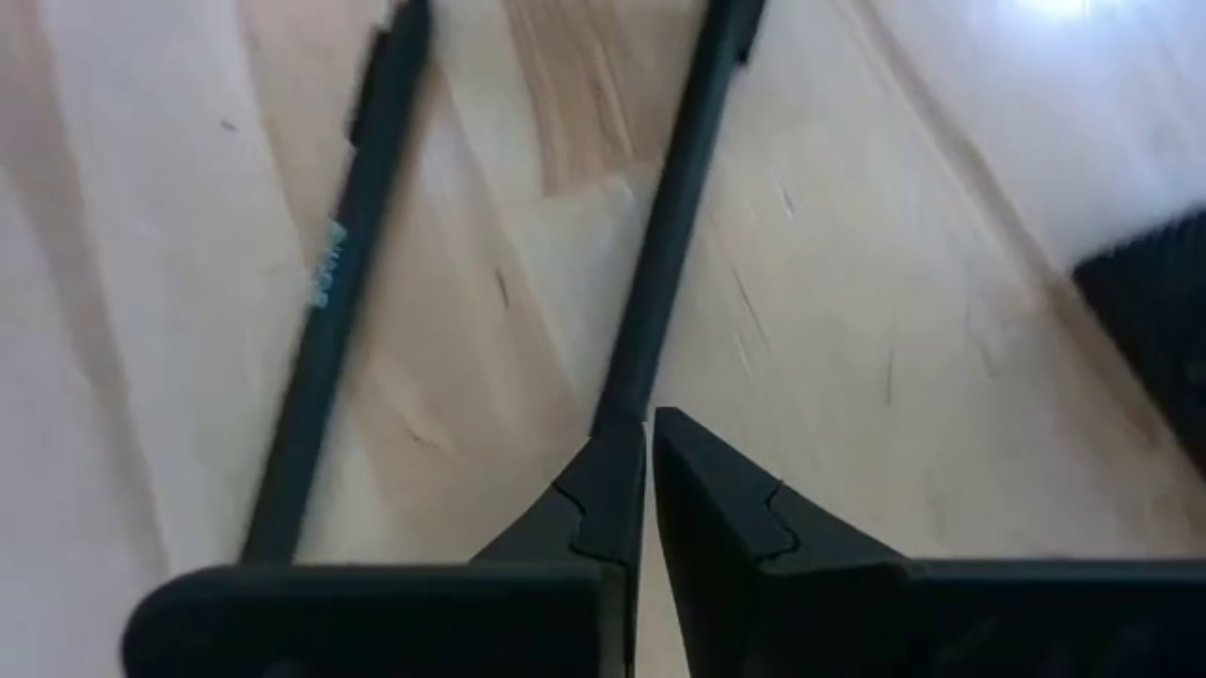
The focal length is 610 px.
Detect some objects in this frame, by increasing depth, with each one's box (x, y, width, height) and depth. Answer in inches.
1. black textured object: [1074, 211, 132, 260], 4.5 in
2. black textured object: [241, 0, 191, 563], 5.4 in

